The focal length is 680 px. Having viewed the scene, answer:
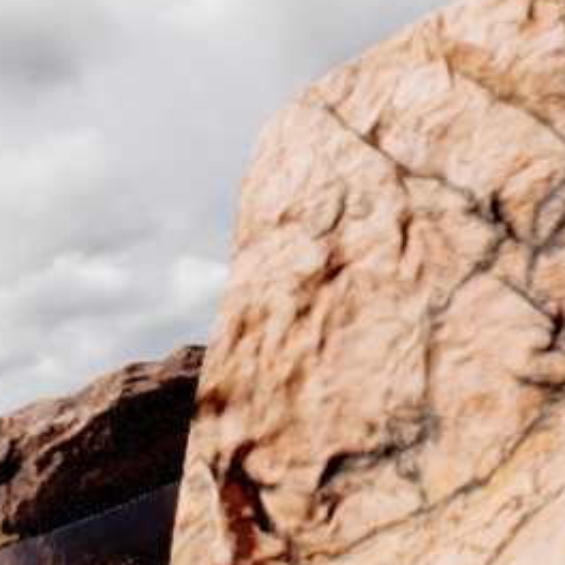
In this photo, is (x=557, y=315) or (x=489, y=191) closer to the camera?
(x=557, y=315)

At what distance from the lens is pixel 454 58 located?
36.1 m

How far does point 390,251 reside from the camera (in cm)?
3741

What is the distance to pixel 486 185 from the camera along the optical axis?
34.3m

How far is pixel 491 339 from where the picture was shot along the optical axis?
3194 cm

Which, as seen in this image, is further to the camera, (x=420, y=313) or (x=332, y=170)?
(x=332, y=170)

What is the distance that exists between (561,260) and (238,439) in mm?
18985

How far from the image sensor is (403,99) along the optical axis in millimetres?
39634

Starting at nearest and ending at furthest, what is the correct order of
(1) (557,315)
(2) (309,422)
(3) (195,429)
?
(1) (557,315), (2) (309,422), (3) (195,429)

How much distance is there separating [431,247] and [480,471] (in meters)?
11.5

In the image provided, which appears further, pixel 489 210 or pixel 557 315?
pixel 489 210

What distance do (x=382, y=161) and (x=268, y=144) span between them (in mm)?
9497

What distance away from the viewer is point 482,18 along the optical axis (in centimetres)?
3429

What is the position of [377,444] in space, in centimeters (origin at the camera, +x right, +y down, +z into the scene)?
(471, 771, 3484)

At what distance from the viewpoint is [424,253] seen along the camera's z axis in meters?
36.2

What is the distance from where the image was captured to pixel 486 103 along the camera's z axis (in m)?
34.4

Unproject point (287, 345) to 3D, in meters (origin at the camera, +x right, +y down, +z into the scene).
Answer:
(0.32, 3.28, 38.87)

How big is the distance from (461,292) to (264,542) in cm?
1520

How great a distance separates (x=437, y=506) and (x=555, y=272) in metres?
11.7

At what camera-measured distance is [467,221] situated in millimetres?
34900

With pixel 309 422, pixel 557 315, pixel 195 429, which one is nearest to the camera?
pixel 557 315

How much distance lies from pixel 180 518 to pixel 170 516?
34136 millimetres

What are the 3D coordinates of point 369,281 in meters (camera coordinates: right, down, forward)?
(4.75, -0.29, 37.61)
